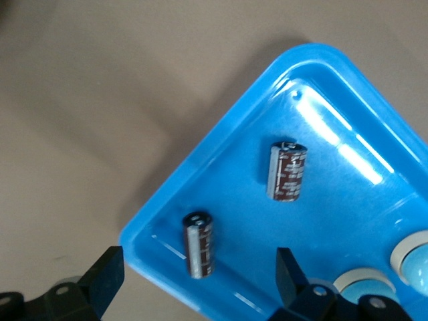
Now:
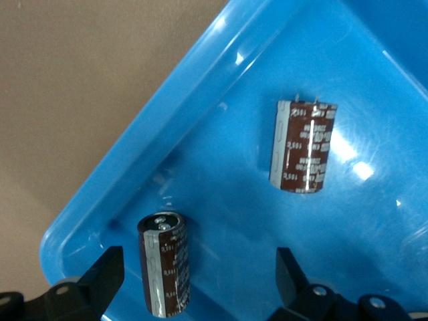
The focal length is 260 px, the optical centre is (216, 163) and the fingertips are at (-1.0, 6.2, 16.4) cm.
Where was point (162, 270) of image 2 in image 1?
[199, 250]
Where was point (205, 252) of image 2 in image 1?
[224, 237]
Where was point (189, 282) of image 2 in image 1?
[214, 256]
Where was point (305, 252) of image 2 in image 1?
[288, 235]
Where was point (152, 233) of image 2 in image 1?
[193, 227]
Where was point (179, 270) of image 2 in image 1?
[209, 249]
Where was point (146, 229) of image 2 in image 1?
[189, 224]
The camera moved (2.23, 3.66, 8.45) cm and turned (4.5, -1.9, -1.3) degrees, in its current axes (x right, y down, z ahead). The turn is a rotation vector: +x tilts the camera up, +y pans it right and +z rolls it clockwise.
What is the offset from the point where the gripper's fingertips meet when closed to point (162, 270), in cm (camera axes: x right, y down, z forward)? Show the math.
In image 1: (199, 250)
Lens distortion: small
With the camera's turn undone = (199, 250) rotated by (-4.5, 1.9, 1.3) degrees = (205, 273)
Disparity in x = 205 - 162 = 43 px
Pixels from centre = 205 - 216 = -11 px
Depth = (focal length · move right - pixels from centre · move ahead) / disparity = (260 · 2.23 - (-11) · 8.45) / 43 = (579.8 - (-92.95)) / 43 = 672.75 / 43 = 15.6 cm
Right of the camera = (x - centre x) · depth / focal length = (162 - 216) · 15.6 / 260 = -3.2 cm
Down from the camera = (y - centre y) · depth / focal length = (270 - 163) · 15.6 / 260 = 6.4 cm
From the fingertips = (right, down, depth) - fingertips = (-3.2, 6.4, 15.6) - (-1.0, 6.2, 16.4) = (-2.2, 0.2, -0.8) cm
Would the fingertips close on that exact spot? maybe
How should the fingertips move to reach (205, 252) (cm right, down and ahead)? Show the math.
In image 1: (224, 237)
Lens distortion: small
With the camera's turn undone = (224, 237) rotated by (-4.5, 1.9, 1.3) degrees = (231, 260)
Disparity in x = 231 - 205 = 26 px
Pixels from centre = 231 - 216 = 15 px
Depth = (focal length · move right - pixels from centre · move ahead) / disparity = (260 · 2.23 - 15 · 8.45) / 26 = (579.8 - 126.75) / 26 = 453.05 / 26 = 17.4 cm
Right of the camera = (x - centre x) · depth / focal length = (205 - 216) · 17.4 / 260 = -0.7 cm
Down from the camera = (y - centre y) · depth / focal length = (252 - 163) · 17.4 / 260 = 6.0 cm
From the fingertips = (right, down, depth) - fingertips = (-0.7, 6.0, 17.4) - (-1.0, 6.2, 16.4) = (0.3, -0.2, 1.0) cm
Would the fingertips close on that exact spot? maybe
